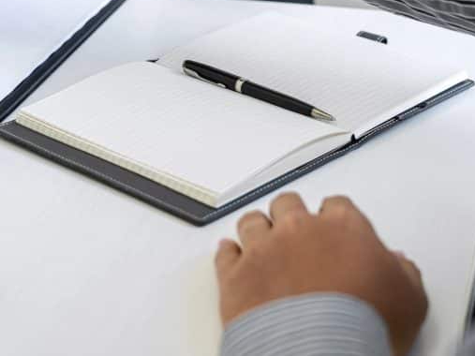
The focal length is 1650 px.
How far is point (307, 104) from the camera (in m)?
1.012
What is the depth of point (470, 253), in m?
0.884
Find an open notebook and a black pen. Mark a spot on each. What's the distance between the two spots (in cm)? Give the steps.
Open notebook: pixel (236, 124), depth ~ 98.8 cm
Black pen: pixel (251, 89), depth ~ 103.3 cm
Offset across the image ~ 2.2 cm
Depth offset = 103.3 - 98.8 = 4.5 cm
Distance = sqrt(offset across the image**2 + depth offset**2) = sqrt(2.2**2 + 4.5**2) = 5.0 cm
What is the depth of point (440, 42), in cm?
116.6
